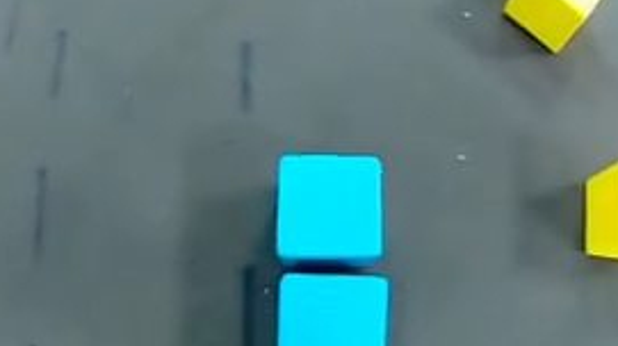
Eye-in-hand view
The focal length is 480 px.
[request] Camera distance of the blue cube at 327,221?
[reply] 0.137 metres
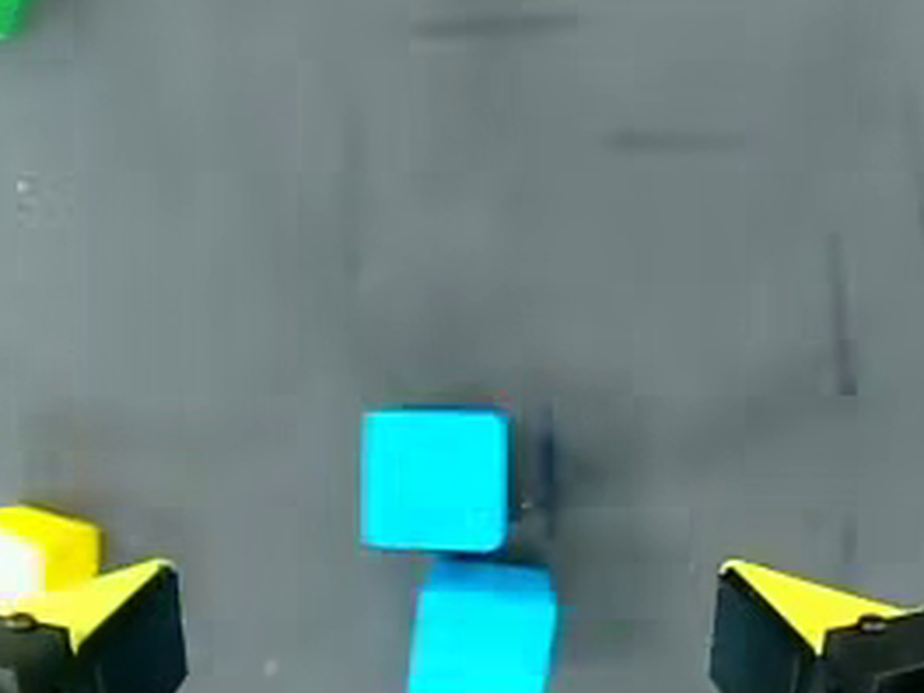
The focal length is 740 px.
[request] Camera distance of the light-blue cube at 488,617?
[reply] 0.151 metres
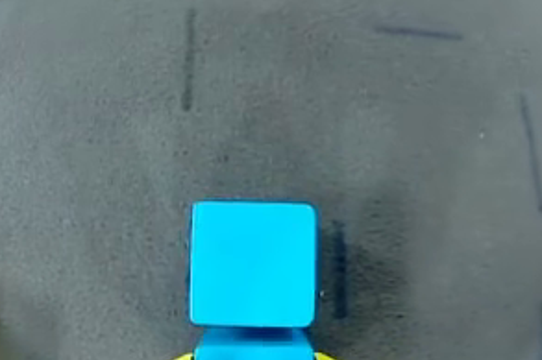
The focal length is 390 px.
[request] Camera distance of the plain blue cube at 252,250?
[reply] 0.091 metres
